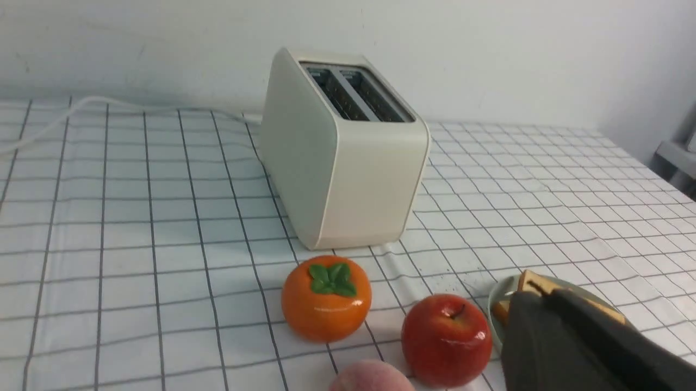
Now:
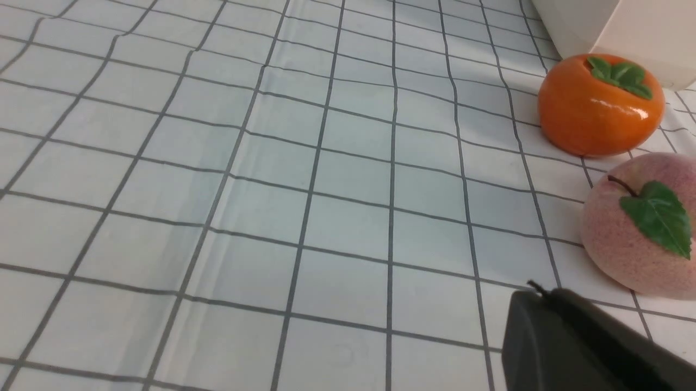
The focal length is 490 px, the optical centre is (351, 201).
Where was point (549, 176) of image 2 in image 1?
[301, 375]
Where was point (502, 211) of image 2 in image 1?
out of view
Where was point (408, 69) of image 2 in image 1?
[171, 302]
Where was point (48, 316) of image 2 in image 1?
out of view
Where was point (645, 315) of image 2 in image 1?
out of view
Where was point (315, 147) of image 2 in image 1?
out of view
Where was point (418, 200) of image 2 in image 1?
out of view
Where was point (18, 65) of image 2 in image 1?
out of view
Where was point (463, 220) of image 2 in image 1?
out of view
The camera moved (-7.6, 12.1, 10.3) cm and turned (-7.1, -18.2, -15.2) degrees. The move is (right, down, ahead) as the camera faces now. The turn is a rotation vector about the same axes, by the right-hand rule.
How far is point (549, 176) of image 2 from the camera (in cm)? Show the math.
In image 1: (301, 375)
Lens distortion: small
With the camera's turn undone = (301, 375) rotated by (7.1, 18.2, 15.2) degrees = (421, 312)
Disparity in y = 312 - 176 = 136 px
Pixels from centre = 312 - 201 = 111 px
Depth = (focal length · move down - pixels from centre · move ahead) / disparity = (490 · 12.1 - 111 · 10.3) / 136 = (5929 - 1143.3) / 136 = 4785.7 / 136 = 35.2 cm
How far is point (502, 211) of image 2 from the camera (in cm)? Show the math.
In image 1: out of view, so can't triangulate
Depth ≈ 31.5 cm
